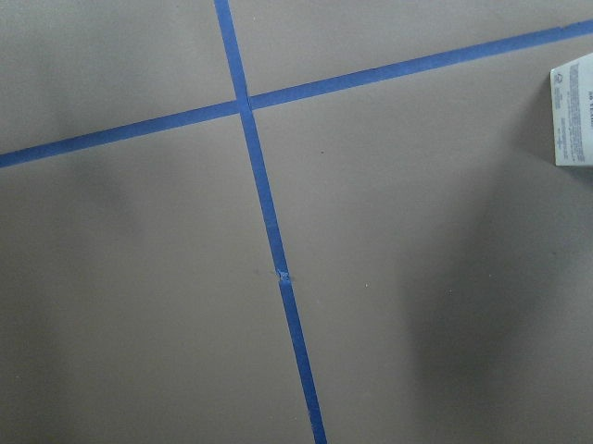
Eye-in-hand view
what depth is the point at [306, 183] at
approximately 0.326m
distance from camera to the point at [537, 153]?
approximately 0.316m
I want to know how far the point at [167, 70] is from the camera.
approximately 0.319m
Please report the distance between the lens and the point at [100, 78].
approximately 0.321m
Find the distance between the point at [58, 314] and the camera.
approximately 0.348m
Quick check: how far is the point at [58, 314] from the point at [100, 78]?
approximately 0.190m
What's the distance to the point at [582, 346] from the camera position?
approximately 0.334m
